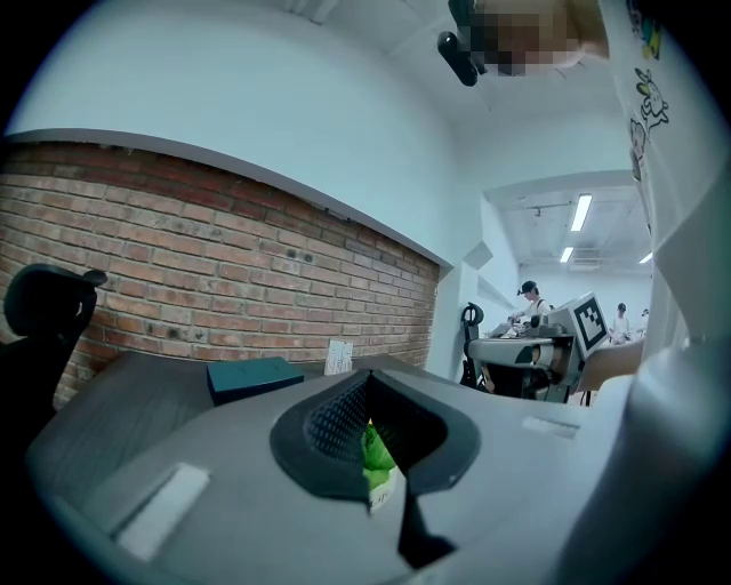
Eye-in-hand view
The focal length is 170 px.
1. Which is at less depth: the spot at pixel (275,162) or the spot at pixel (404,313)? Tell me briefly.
Going with the spot at pixel (275,162).
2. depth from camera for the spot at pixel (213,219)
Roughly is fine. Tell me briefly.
The depth is 44 cm.
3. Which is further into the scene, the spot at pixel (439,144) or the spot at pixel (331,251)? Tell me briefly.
That's the spot at pixel (439,144).
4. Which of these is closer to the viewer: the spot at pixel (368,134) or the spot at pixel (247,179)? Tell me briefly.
Going with the spot at pixel (247,179).
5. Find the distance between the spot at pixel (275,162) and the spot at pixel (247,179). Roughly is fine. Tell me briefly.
roughly 15 cm
